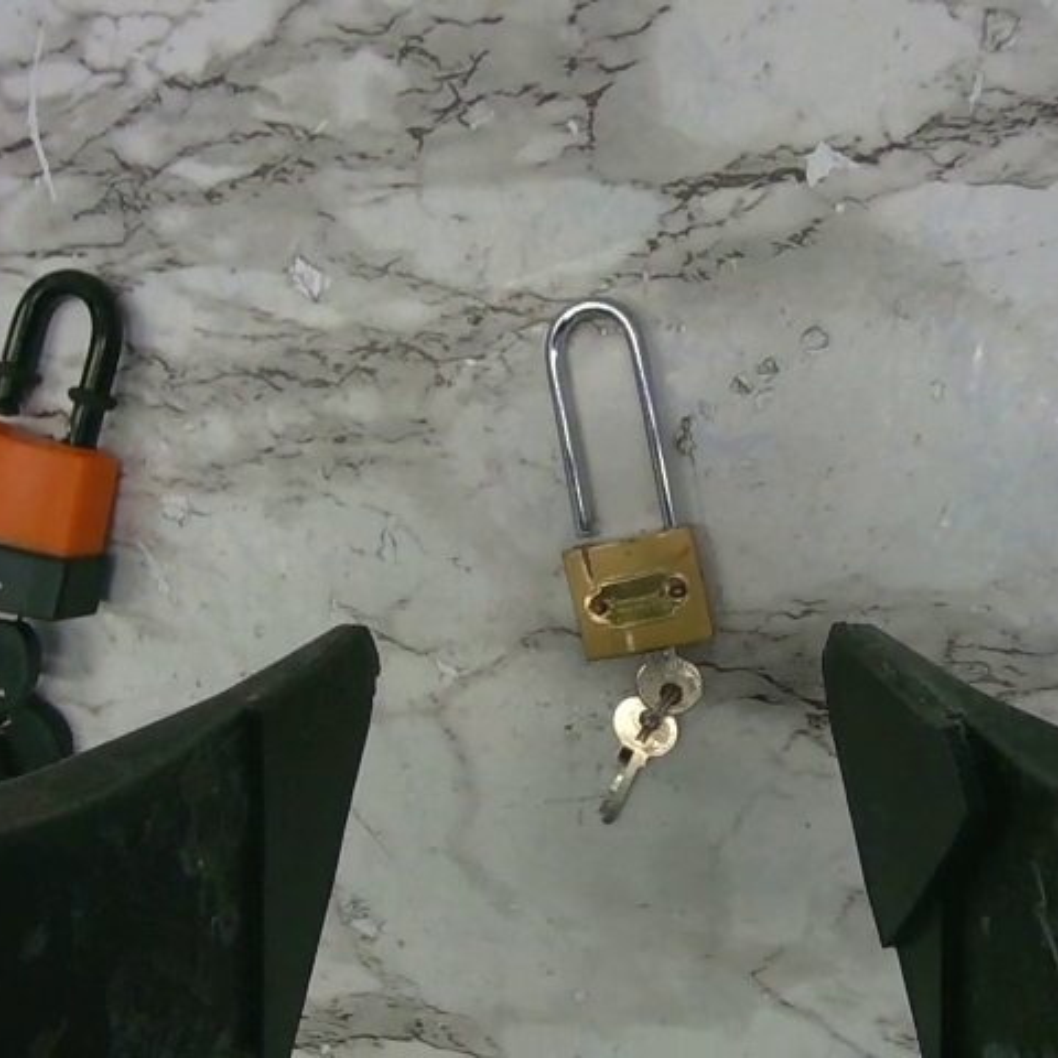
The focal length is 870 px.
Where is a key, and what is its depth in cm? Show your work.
Location: (666, 671)
Edges: (646, 662), (690, 705)
Size in pixels = sqrt((690 - 646)^2 + (705 - 662)^2) = 62 px
Actual size: about 1.4 cm
Distance = focal length * actual size / size in pixels = 870 * 1.4 / 62 = 19.6 cm
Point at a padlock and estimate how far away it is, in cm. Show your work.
Location: (20, 497)
Edges: (22, 615), (28, 291)
Size in pixels = sqrt((28 - 22)^2 + (615 - 291)^2) = 324 px
Actual size: about 8.0 cm
Distance = focal length * actual size / size in pixels = 870 * 8.0 / 324 = 21.5 cm
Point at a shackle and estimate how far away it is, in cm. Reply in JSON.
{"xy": [594, 309], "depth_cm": 19.5}
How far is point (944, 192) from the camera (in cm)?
18.3
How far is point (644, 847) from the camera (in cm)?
21.1
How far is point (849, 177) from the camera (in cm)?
18.6
